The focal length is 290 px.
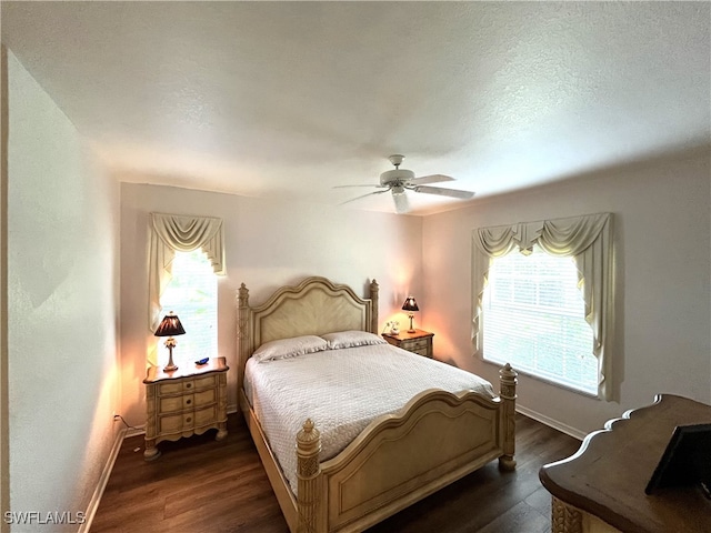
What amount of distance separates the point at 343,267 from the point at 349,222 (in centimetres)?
64

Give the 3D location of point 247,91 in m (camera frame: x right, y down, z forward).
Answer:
(-0.51, -0.83, 1.36)

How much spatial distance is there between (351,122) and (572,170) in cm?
213

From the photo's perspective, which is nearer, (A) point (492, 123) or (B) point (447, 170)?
(A) point (492, 123)

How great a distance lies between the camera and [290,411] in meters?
1.96

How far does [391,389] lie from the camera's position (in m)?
2.28

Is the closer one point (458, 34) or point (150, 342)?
point (458, 34)

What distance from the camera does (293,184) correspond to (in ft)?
9.55

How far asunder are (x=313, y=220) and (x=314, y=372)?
1.97 meters

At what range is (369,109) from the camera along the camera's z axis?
1.51m

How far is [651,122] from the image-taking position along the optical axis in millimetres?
1679

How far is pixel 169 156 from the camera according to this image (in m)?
2.15

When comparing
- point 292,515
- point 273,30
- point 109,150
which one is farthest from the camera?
point 109,150

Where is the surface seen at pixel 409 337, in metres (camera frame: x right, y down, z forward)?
(0.76, 1.00, 4.05)

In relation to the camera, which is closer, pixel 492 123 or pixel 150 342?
pixel 492 123

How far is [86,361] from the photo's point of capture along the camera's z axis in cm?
185

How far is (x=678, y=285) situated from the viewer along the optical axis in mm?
2289

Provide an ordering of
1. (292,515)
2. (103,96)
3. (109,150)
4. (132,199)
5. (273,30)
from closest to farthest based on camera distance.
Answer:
(273,30), (103,96), (292,515), (109,150), (132,199)

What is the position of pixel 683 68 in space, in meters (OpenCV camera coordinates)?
(1.39, -0.84, 1.21)

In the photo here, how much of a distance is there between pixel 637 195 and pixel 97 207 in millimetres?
4362

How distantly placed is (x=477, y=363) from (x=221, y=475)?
3.17 m

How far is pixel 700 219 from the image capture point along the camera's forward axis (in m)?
2.18

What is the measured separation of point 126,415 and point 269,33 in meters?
3.48
